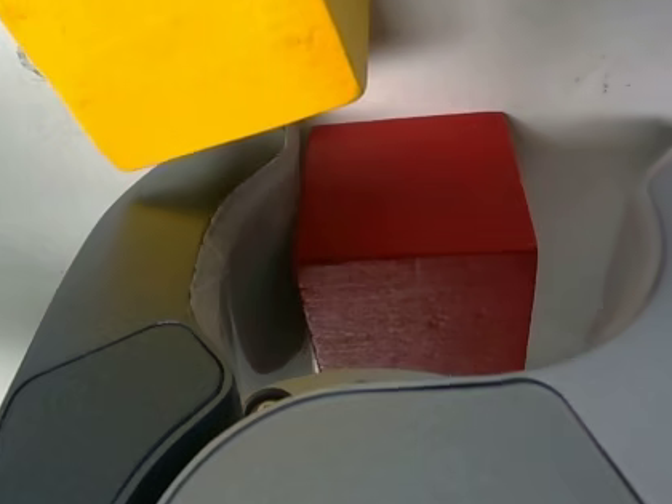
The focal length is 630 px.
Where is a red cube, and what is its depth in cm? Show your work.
Position in the image: (415, 232)
Edges: (296, 244), (535, 244)
Apparent size = 535 - 296 = 239 px
Real size ≈ 3.9 cm
Depth = focal length · real size / apparent size = 630 · 3.9 / 239 = 10.3 cm
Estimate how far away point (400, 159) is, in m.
0.120
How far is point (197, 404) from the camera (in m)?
0.066
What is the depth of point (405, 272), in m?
0.105
